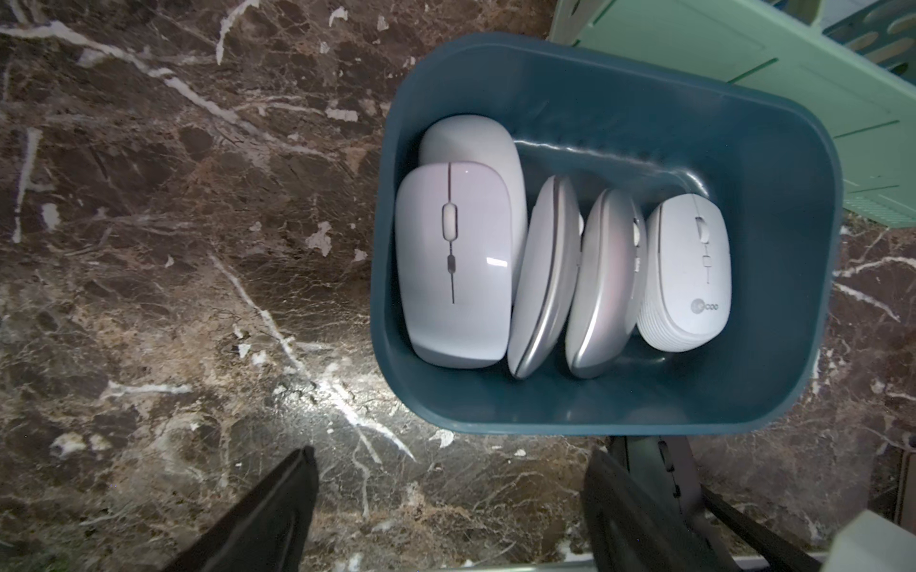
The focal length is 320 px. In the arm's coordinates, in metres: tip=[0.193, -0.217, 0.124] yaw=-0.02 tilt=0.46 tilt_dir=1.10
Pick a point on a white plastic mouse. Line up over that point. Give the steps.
White plastic mouse: at (612, 267)
Where the gripper would land: (425, 399)
Gap right in the picture ≈ 0.109 m
Gap up in the picture ≈ 0.055 m
Picture right, in the arm's axes = (cos(yaw), sin(yaw)) = (cos(-0.02), sin(-0.02)) = (1.000, -0.020)
Picture up, in the arm's axes = (-sin(yaw), cos(yaw)) = (0.020, 1.000)
Move = gap right × picture right + gap up × picture up = 0.109 × (1.000, -0.020) + 0.055 × (0.020, 1.000) = (0.110, 0.053) m
Goal = tip + move = (0.193, -0.217) + (0.110, 0.053) = (0.303, -0.164) m
Length of the move = √(0.110² + 0.053²) = 0.122 m
Lined up before the move (within 0.02 m)? 0.122 ≥ 0.02, so no
